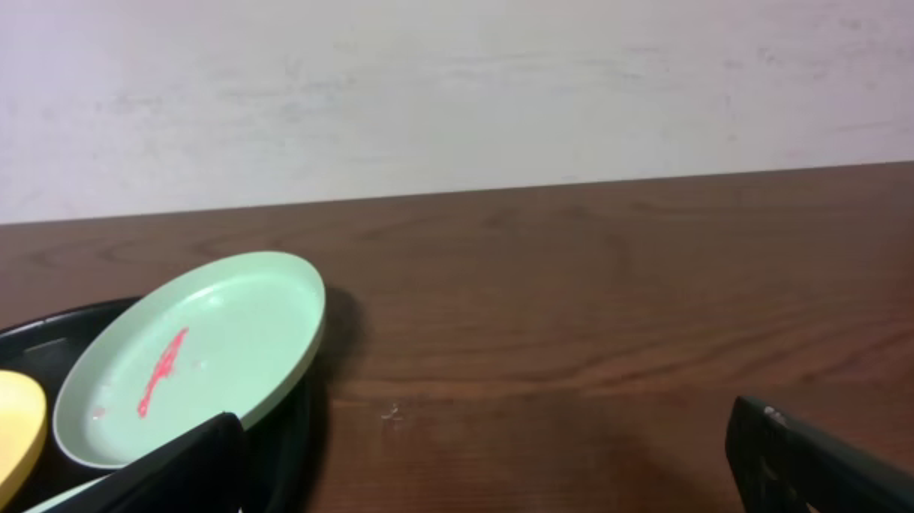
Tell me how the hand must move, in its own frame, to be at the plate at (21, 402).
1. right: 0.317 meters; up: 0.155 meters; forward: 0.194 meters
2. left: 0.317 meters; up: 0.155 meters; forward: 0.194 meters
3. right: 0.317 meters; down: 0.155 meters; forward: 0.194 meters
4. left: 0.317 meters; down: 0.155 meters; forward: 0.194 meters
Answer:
4
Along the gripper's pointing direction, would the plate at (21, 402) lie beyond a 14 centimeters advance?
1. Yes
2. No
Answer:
1
